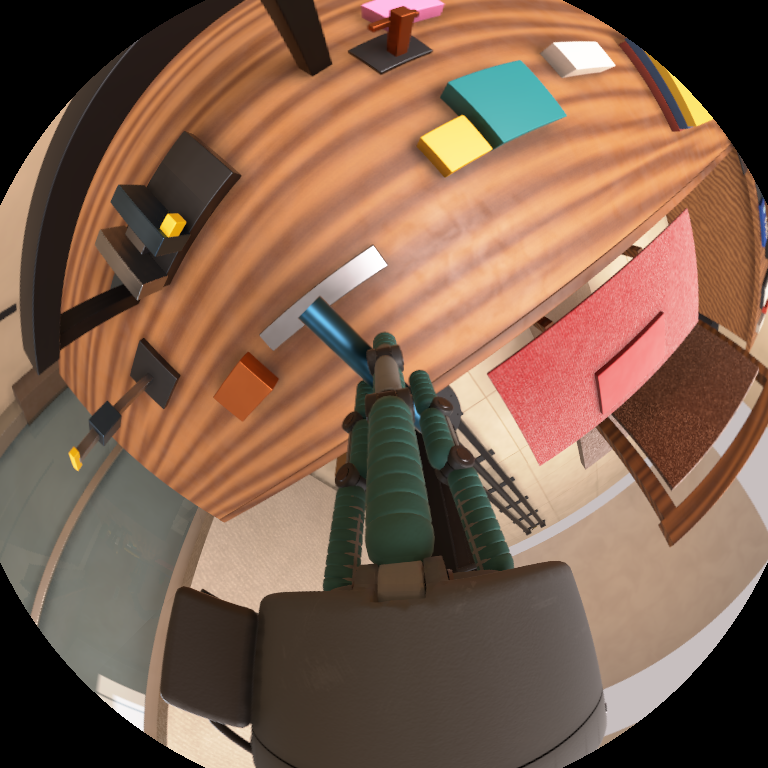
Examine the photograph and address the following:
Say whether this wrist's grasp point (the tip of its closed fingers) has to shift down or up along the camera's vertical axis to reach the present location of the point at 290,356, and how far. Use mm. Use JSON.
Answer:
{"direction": "up", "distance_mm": 33}

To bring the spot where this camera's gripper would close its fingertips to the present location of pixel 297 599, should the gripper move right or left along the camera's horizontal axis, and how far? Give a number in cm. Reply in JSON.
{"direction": "left", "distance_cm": 2.2}

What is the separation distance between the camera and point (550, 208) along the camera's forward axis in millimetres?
218

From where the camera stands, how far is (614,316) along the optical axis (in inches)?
11.02

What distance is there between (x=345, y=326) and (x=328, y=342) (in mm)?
15

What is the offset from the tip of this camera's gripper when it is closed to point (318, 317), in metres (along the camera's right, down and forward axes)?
(-0.044, -0.036, -0.031)

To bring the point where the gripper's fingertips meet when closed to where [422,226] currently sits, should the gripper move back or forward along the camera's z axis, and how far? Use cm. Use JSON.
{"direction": "forward", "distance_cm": 6.5}

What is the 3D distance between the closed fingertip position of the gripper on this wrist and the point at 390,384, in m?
0.069

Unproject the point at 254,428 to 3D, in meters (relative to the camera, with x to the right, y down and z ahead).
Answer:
(-0.218, 0.075, 0.388)

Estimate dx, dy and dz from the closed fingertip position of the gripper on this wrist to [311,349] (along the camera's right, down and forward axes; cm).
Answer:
(-9.8, -4.1, 14.2)

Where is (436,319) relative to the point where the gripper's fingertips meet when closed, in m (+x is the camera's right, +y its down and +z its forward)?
(0.059, -0.076, 0.125)

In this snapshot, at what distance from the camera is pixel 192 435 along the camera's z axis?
0.399 m

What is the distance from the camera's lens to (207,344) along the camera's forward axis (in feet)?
0.997

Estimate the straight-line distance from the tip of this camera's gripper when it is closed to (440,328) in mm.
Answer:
161

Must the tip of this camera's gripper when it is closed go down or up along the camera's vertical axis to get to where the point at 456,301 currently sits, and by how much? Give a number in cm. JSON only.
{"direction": "up", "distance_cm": 9.7}

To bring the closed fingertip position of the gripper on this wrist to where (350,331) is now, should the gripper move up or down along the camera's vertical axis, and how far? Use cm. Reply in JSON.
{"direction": "up", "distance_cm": 3.0}

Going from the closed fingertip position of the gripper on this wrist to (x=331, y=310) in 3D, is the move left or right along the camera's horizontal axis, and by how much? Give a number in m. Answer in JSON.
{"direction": "left", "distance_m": 0.037}

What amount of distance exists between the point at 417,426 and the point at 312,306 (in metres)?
0.117

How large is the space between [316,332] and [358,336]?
0.089 feet

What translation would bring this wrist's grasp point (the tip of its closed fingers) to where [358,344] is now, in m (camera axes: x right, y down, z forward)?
(-0.021, -0.022, -0.017)
